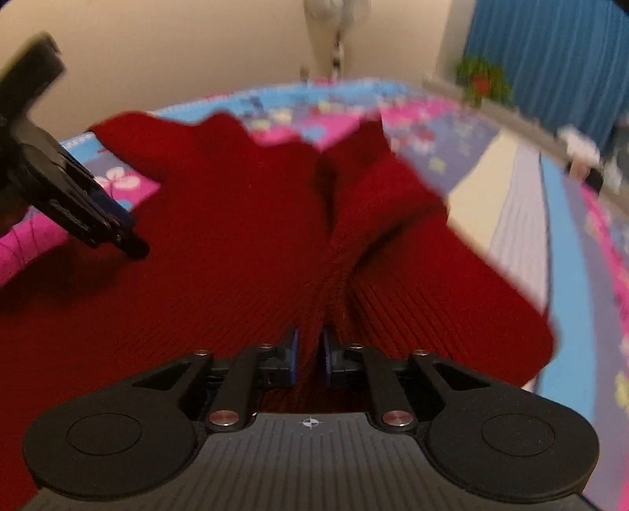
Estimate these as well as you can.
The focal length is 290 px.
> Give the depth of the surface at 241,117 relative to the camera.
53 centimetres
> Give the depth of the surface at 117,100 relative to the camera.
102 centimetres
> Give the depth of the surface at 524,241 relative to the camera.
37 centimetres
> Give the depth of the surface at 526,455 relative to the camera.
4 centimetres
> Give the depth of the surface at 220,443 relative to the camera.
5 centimetres
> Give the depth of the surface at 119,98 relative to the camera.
102 centimetres
